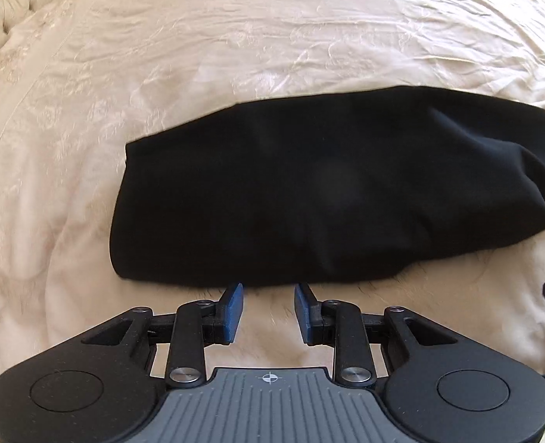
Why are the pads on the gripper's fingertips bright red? They aren't red; the fingertip pads are blue.
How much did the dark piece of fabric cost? The photo doesn't show what the fabric cost, so I can't tell.
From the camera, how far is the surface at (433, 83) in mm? The surface at (433, 83) sits about 258 mm away.
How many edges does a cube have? Twelve edges
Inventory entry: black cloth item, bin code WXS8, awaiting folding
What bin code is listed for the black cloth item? The bin code listed is WXS8.
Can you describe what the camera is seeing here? A piece of plain black fabric lies spread out on a pale, wrinkled cloth surface. It runs off the right side of the view. A dark two-fingered gripper with blue pads on its fingertips reaches in from the bottom, with its jaws open and nothing between them.
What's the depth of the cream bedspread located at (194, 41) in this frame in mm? The camera is 345 mm from the cream bedspread located at (194, 41).
